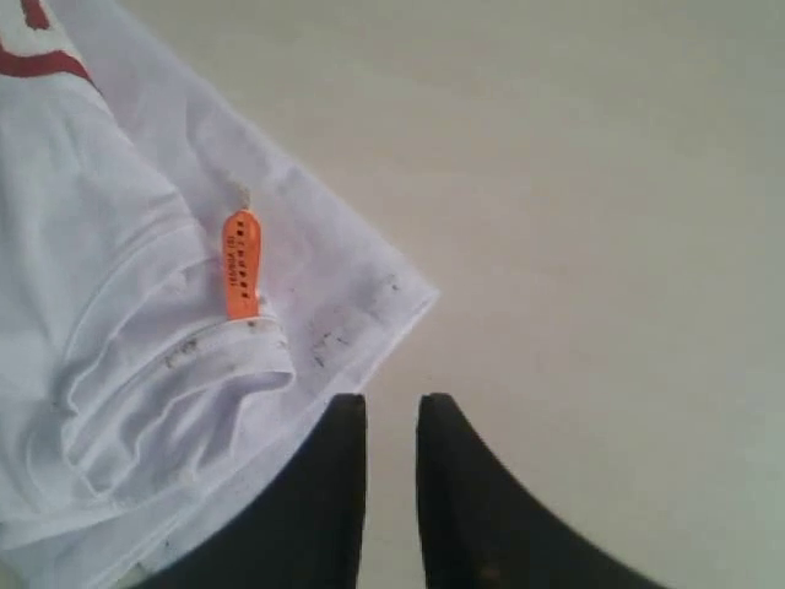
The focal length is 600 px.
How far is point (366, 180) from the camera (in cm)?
31.1
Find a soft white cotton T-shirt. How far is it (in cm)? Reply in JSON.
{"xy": [136, 369], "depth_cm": 27.3}
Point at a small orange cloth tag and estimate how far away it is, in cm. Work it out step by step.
Location: (242, 263)
Edge pixels: (242, 209), (242, 318)
Size in pixels = 318 - 209 = 109 px
Real size ≈ 5.4 cm
Depth = focal length × real size / size in pixels = 600 × 5.4 / 109 = 29.7 cm
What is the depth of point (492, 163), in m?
0.308
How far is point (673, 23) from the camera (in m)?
0.311
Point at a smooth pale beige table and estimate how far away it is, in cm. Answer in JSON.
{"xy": [589, 184], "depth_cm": 30.3}
